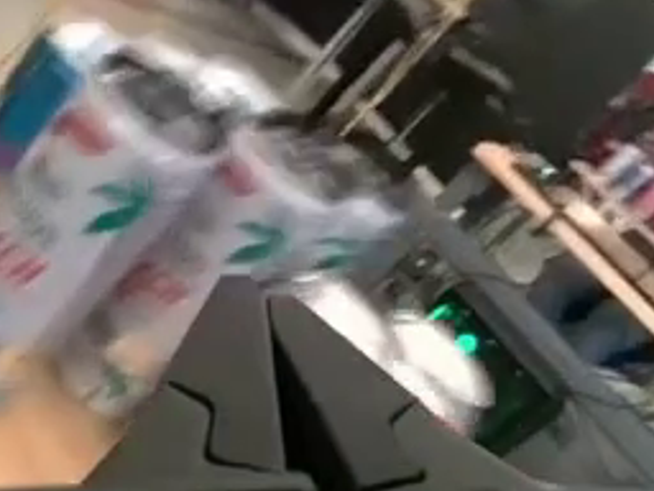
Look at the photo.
the point at <121, 141>/the point at <387, 331> closer to camera = point at <121, 141>
measured depth of the point at <453, 121> (centimeters) = 343
closest between the point at <558, 210> and the point at <289, 425> = point at <289, 425>
